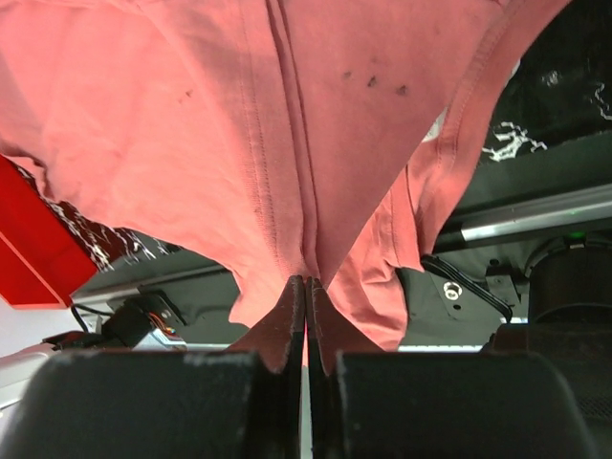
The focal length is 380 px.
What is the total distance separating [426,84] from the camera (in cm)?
19.2

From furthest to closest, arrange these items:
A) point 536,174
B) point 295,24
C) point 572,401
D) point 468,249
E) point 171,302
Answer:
point 171,302 > point 468,249 > point 536,174 > point 295,24 > point 572,401

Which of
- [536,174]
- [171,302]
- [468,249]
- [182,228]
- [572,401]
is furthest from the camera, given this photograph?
[171,302]

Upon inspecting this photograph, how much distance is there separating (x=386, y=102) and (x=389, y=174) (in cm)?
3.9

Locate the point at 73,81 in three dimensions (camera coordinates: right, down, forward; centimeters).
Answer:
(-22.9, -14.7, 35.7)

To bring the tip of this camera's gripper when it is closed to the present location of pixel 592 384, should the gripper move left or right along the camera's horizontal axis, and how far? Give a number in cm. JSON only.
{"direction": "right", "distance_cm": 10.8}

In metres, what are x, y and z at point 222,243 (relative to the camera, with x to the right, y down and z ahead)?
(-0.096, 0.011, 0.410)

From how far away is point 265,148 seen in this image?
0.555 feet

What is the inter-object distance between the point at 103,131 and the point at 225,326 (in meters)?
0.29

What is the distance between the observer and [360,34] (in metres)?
0.19

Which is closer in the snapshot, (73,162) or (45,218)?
(73,162)

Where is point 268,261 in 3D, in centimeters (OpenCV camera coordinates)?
(-4.4, 2.9, 39.3)

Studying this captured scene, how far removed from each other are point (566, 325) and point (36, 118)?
0.54m

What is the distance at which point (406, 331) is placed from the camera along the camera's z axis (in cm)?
35.5

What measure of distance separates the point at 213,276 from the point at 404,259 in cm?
27.3

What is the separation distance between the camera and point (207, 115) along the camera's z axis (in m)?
0.31

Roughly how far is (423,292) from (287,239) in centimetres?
19.7

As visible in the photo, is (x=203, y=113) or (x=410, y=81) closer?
(x=410, y=81)

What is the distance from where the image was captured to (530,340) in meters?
0.16

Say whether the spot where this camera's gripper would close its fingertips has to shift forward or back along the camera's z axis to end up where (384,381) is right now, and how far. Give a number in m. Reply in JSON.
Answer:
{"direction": "back", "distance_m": 0.117}

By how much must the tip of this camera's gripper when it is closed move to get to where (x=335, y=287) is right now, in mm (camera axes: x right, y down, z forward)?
(24, 29, 188)

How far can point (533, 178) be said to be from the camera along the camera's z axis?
0.23 metres

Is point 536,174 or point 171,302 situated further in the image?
point 171,302

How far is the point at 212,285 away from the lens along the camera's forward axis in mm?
481

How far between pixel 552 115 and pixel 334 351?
0.20 meters

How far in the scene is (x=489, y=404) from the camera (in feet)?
0.10

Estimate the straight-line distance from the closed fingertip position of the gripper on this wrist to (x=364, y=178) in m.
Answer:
0.06
